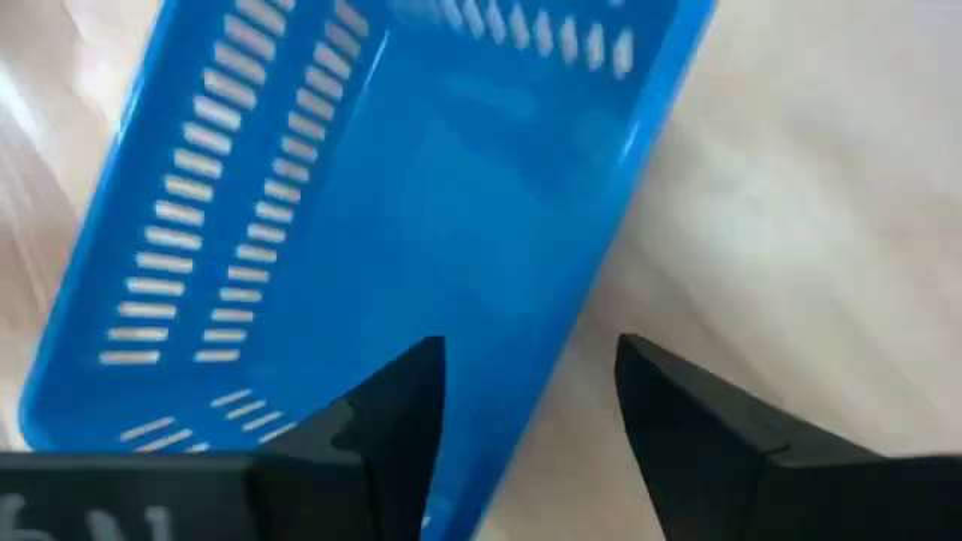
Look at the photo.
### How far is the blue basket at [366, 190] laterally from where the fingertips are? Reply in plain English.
I need to move sideways to line up with the blue basket at [366, 190], and the move is 4.8 centimetres to the left.

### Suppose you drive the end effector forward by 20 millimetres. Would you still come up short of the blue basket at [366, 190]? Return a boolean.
true

